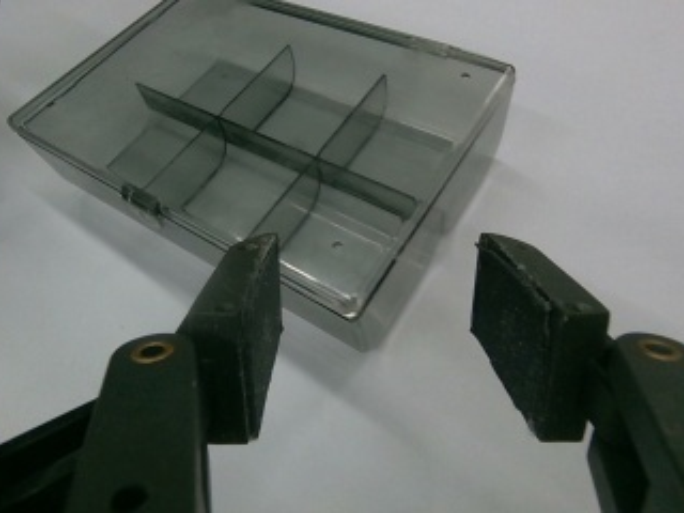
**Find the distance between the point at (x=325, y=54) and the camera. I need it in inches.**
9.2 in

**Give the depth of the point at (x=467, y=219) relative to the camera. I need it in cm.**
20.5 cm

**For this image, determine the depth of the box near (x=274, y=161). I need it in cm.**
22.2 cm

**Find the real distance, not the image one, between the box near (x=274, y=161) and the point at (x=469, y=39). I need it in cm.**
14.1 cm

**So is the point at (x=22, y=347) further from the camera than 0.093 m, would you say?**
Yes

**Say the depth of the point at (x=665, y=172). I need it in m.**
0.203 m

